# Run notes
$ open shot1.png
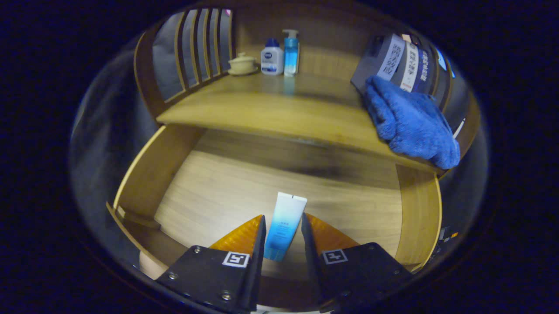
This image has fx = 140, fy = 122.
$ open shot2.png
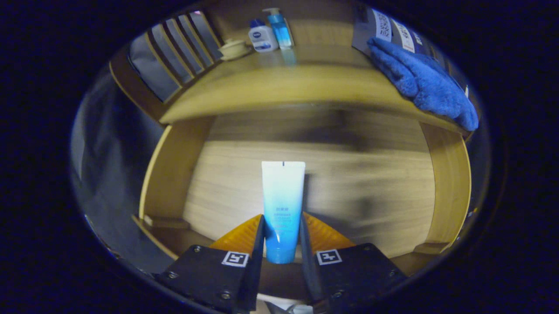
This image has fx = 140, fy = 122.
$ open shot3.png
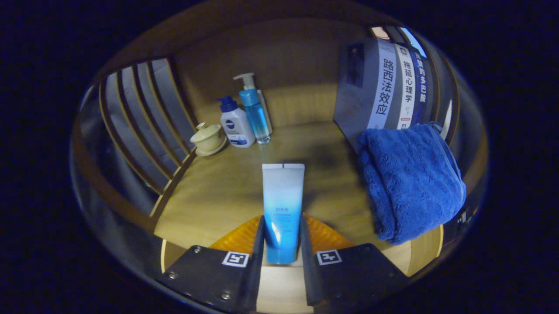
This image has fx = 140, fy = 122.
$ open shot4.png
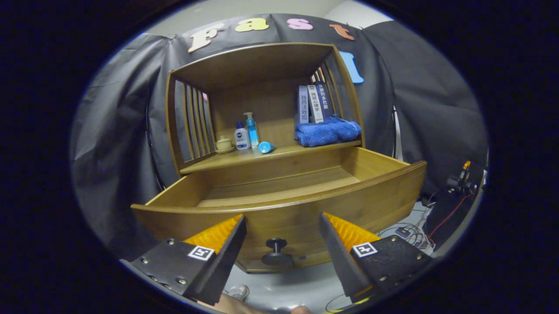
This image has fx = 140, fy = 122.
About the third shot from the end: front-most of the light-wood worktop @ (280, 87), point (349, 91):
point (349, 91)
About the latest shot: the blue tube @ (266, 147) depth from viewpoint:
14.7 in
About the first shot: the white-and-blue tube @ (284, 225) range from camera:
6.2 in
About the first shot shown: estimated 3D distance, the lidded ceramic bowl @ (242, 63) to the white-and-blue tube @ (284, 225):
16.7 in
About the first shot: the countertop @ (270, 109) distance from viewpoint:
7.4 in
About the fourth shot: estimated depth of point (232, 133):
26.6 in
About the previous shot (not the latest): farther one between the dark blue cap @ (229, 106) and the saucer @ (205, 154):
the saucer
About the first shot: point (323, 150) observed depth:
11.2 in
